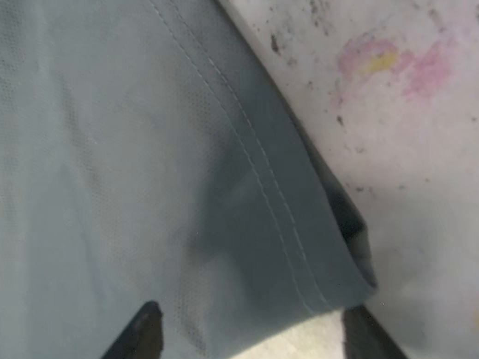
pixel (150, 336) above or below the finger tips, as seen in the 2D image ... below
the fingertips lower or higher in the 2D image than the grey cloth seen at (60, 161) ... lower
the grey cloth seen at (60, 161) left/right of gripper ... left
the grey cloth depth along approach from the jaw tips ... 5.1 cm
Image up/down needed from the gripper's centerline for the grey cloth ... up
